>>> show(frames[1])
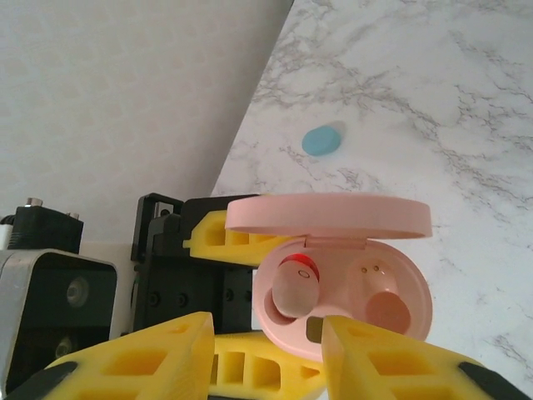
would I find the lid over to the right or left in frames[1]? Right.
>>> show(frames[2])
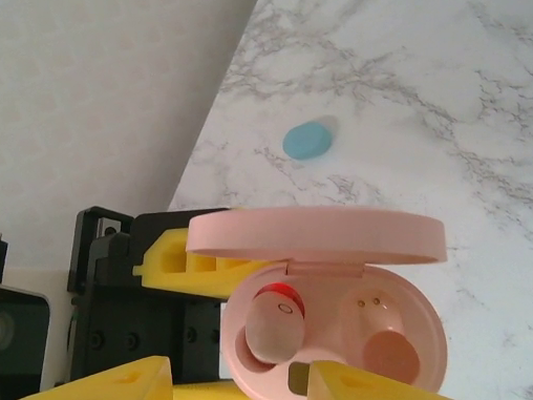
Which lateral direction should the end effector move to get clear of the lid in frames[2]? Left.
